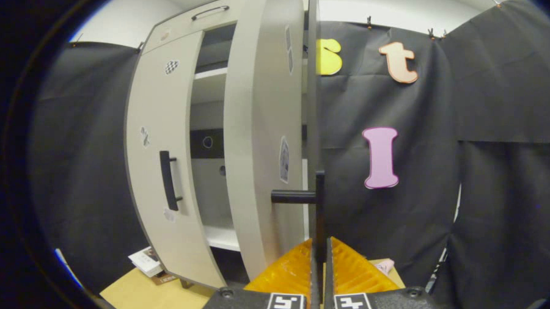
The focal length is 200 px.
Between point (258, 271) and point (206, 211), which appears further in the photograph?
point (206, 211)

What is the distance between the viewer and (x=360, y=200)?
2.753ft

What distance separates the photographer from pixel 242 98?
99 millimetres

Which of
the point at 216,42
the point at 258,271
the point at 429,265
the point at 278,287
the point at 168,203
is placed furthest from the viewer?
the point at 429,265

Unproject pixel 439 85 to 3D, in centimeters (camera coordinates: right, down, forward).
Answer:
(81.8, -44.0, 68.5)

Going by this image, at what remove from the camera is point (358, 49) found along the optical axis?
81.9 centimetres

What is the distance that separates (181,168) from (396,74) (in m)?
0.99

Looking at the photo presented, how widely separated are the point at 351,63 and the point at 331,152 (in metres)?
0.52

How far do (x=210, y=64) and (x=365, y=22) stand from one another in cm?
90.3

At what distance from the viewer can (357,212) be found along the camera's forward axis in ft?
2.78

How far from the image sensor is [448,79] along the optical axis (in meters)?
0.66

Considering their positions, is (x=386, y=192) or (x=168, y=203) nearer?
(x=168, y=203)

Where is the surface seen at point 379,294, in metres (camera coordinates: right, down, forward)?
(0.038, 0.065, 0.051)

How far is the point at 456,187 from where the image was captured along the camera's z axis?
0.67m

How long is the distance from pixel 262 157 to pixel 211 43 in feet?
1.84

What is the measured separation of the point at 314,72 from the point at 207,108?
549 millimetres

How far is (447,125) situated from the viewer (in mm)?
685

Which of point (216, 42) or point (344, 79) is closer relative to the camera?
point (216, 42)

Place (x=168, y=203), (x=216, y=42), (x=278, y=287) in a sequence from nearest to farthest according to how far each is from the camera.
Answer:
(x=278, y=287) → (x=168, y=203) → (x=216, y=42)

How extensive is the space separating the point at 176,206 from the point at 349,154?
0.73 metres

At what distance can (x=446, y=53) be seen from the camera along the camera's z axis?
647 mm

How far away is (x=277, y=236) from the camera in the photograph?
14.0cm

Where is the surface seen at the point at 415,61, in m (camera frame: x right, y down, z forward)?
(0.698, -0.588, 0.723)
